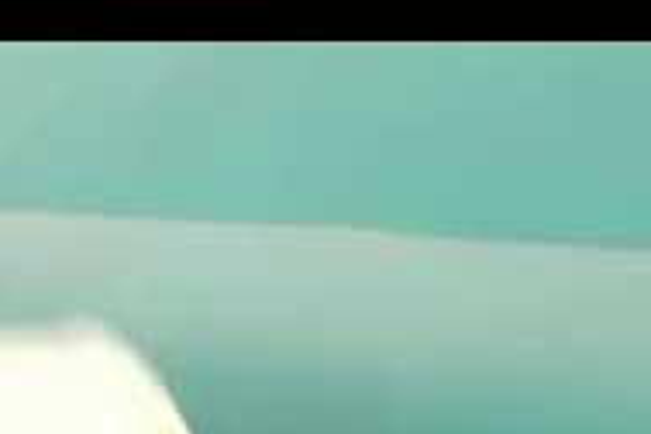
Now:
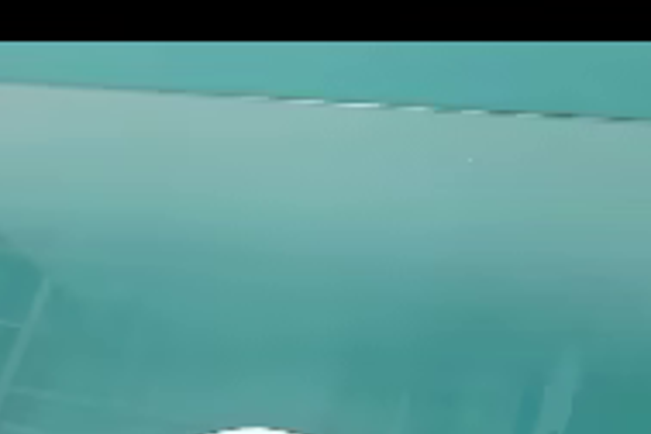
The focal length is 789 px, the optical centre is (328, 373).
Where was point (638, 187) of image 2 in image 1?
[632, 312]
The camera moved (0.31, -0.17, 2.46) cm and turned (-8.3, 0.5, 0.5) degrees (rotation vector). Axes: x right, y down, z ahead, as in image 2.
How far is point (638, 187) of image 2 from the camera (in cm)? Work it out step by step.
In image 1: (632, 312)
Lens distortion: small
Corrected for the turn = (632, 312) rotated by (8.3, -0.5, -0.5) degrees = (630, 193)
Parallax in x = 630 − 638 = -8 px, too small to triangulate
Depth ≈ 61.9 cm
